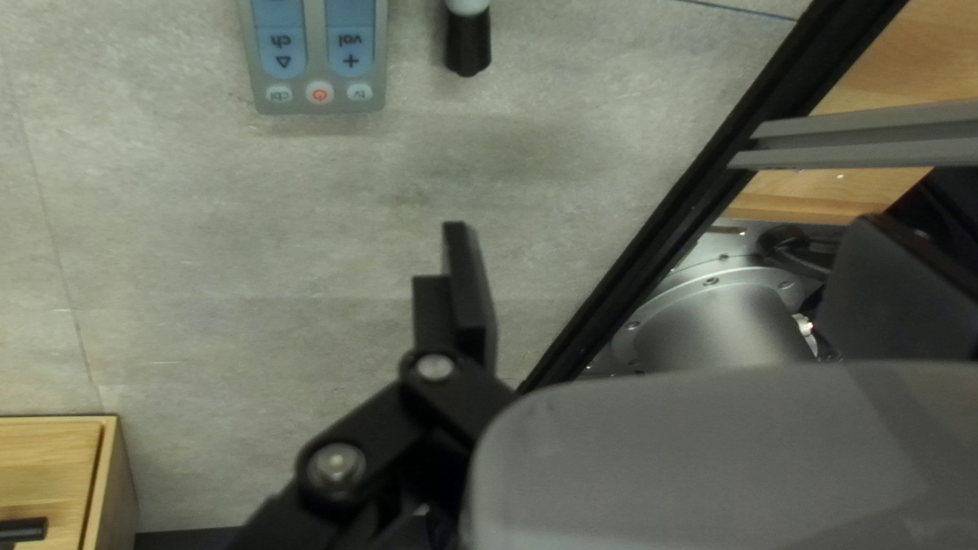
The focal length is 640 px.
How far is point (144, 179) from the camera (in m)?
0.277
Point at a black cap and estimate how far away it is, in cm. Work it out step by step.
Position in the image: (468, 28)
Edge pixels: (466, 16), (467, 76)
Span in the image = √((467 - 466)² + (76 - 16)²) = 60 px
True span ≈ 2.2 cm
Distance from the camera = focal length · true span / span in the image = 640 · 2.2 / 60 = 23.5 cm
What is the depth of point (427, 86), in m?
0.257
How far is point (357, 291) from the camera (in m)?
0.361
